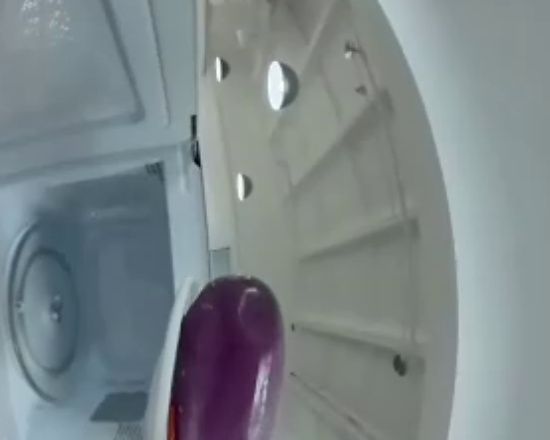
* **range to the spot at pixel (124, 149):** 24.1 centimeters.
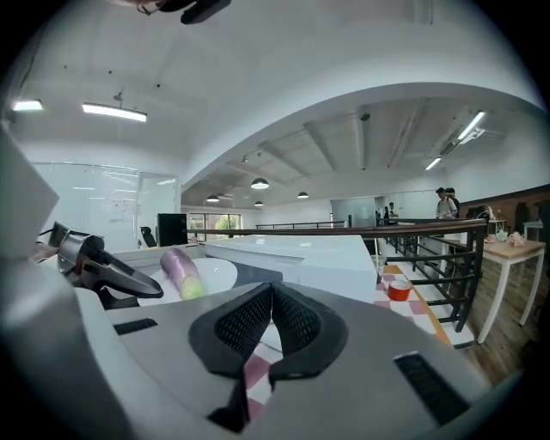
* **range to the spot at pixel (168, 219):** 150.8 centimeters.
